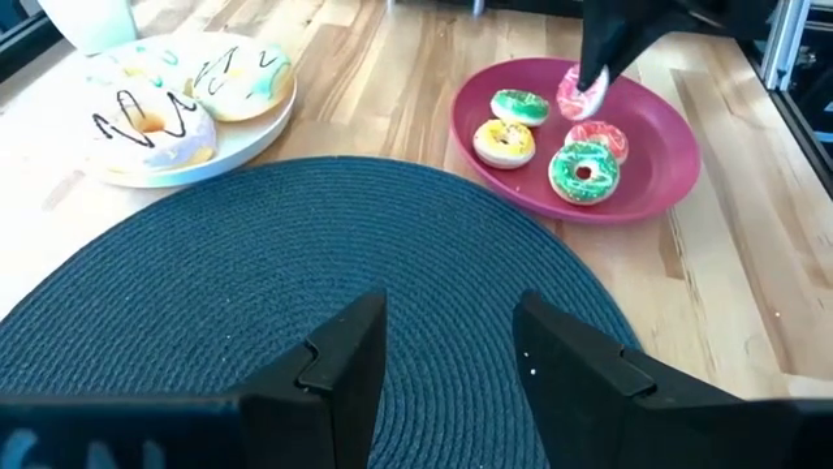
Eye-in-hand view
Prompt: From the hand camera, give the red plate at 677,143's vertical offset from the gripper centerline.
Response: Up 1 centimeter.

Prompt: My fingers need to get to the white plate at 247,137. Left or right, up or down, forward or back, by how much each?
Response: Left 15 centimeters, up 2 centimeters, forward 25 centimeters.

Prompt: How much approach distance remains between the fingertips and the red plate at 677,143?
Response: Around 26 centimeters.

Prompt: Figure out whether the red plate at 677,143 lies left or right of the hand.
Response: Right.

